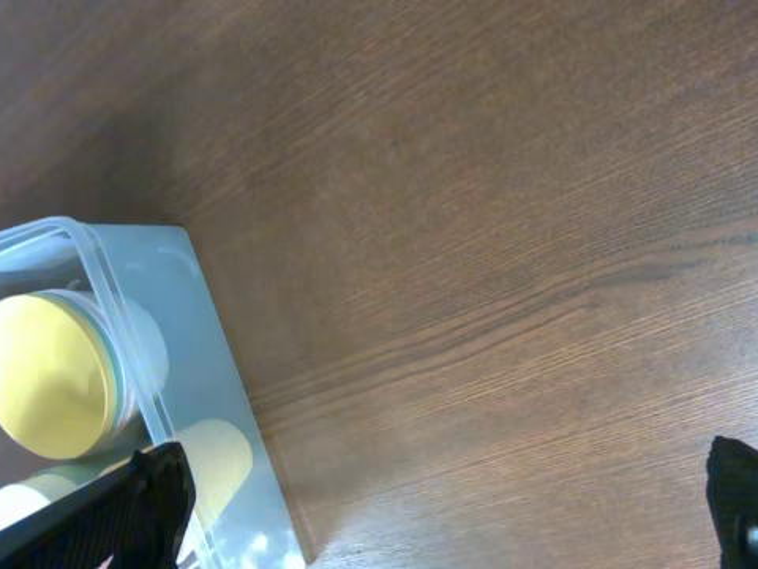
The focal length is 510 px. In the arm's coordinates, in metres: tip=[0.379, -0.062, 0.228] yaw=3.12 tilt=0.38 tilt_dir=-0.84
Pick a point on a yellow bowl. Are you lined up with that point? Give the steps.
Yellow bowl: pixel (43, 365)
Spot straight below the gripper: (539, 284)
Gap right in the image ≈ -0.336 m
Gap up in the image ≈ -0.064 m
Image right, in the arm's axes = (cos(yaw), sin(yaw)) = (cos(3.12), sin(3.12)) = (-1.000, 0.022)
Image up, in the arm's axes = (-sin(yaw), cos(yaw)) = (-0.022, -1.000)
Move = gap right × image right + gap up × image up = -0.336 × (-1.000, 0.022) + (-0.064) × (-0.022, -1.000) = (0.337, 0.057) m
Target = tip + move = (0.379, -0.062) + (0.337, 0.057) = (0.716, -0.005) m
Distance to move = √(0.337² + 0.057²) = 0.342 m
Lined up (within 0.02 m)? 0.342 ≥ 0.02, so no
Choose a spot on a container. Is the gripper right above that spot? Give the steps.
Container: pixel (123, 266)
Spot straight below the gripper: (539, 284)
Gap right in the image ≈ -0.245 m
Gap up in the image ≈ 0.011 m
Image right, in the arm's axes = (cos(yaw), sin(yaw)) = (cos(3.12), sin(3.12)) = (-1.000, 0.022)
Image up, in the arm's axes = (-sin(yaw), cos(yaw)) = (-0.022, -1.000)
Move = gap right × image right + gap up × image up = -0.245 × (-1.000, 0.022) + 0.011 × (-0.022, -1.000) = (0.245, -0.016) m
Target = tip + move = (0.379, -0.062) + (0.245, -0.016) = (0.624, -0.078) m
Distance to move = √(0.245² + (-0.016)²) = 0.246 m
Lined up (within 0.02 m)? 0.246 ≥ 0.02, so no
